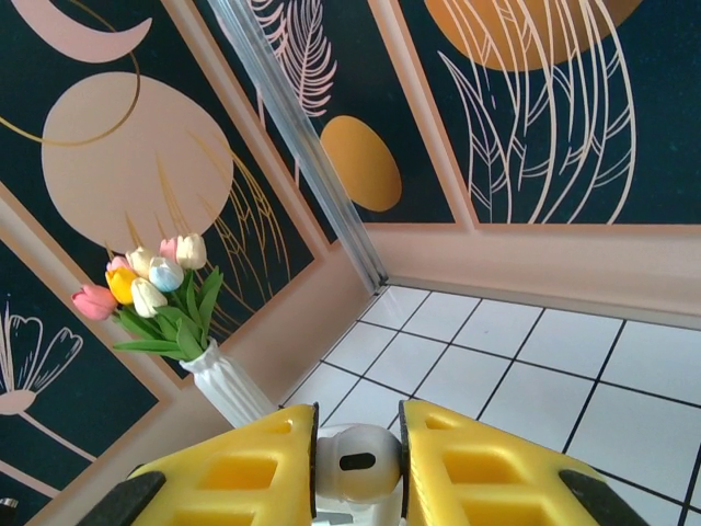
### distance camera the white earbud at (356,458)
Reply in plain English.
Close to 8.5 cm.

### which is deeper point (621,398) or point (314,47)
Reply in plain English.
Looks like point (314,47).

### Checking: how far is point (307,227) from my camera right now? Reply in plain English.
It's 79.6 cm away.

### Which one is closer to the lens, point (581,47) or point (220,368), in this image? Reply in plain English.
point (581,47)

